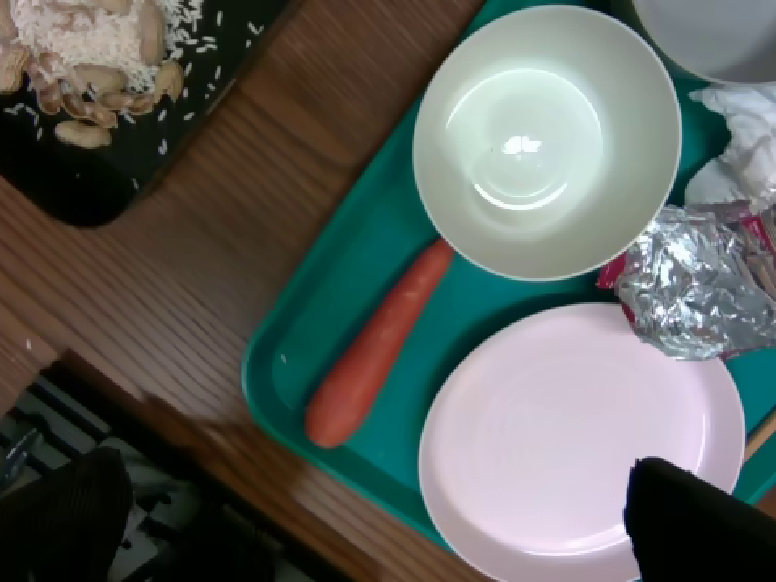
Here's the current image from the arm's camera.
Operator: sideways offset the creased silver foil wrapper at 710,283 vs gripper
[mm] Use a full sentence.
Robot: Lining my fingers up with the creased silver foil wrapper at 710,283 takes a sideways move of 158 mm to the right.
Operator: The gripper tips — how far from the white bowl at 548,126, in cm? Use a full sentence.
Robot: From the fingertips, the distance to the white bowl at 548,126 comes to 23.1 cm.
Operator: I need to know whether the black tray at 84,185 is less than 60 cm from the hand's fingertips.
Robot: Yes.
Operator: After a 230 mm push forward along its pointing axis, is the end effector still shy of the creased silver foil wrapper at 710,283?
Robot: No.
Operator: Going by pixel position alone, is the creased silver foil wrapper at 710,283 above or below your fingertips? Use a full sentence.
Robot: The creased silver foil wrapper at 710,283 appears above the fingertips in the camera image.
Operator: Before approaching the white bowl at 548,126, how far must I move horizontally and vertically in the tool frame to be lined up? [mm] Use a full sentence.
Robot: The alignment correction needed for the white bowl at 548,126 in the tool frame is 88 mm to the right and 30 mm up.
